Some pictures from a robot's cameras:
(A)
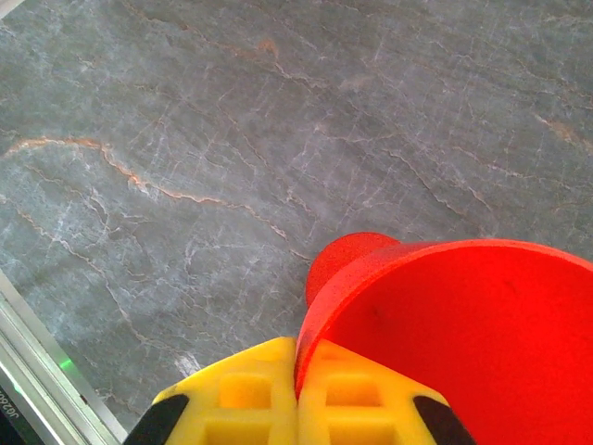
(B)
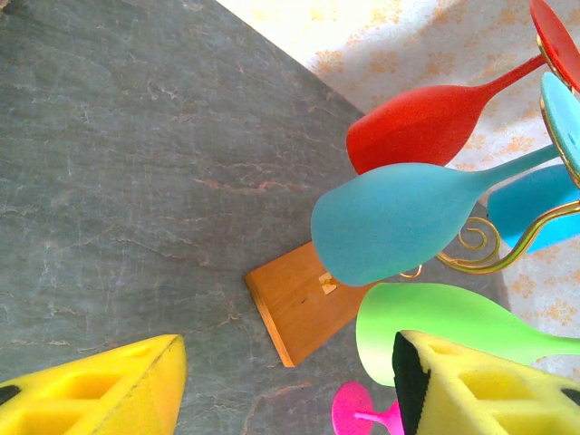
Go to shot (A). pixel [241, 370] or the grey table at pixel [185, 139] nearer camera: pixel [241, 370]
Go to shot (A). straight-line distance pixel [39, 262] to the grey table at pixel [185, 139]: 146 millimeters
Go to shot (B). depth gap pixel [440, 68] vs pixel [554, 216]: 340 millimeters
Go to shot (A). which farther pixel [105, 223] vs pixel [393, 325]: pixel [105, 223]
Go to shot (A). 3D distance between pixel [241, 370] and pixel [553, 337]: 92 millimeters
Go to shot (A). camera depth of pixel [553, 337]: 105 millimeters
